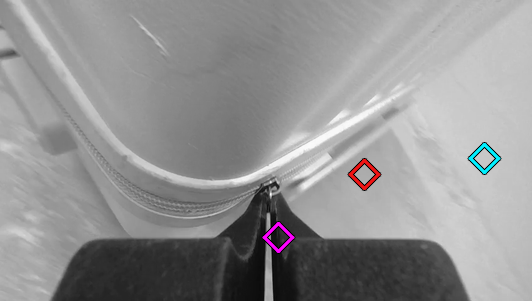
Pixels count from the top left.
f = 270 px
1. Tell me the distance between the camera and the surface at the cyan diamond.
44.7 centimeters
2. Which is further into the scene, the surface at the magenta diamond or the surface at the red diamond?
The surface at the red diamond
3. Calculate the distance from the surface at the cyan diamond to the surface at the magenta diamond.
50.7 centimeters
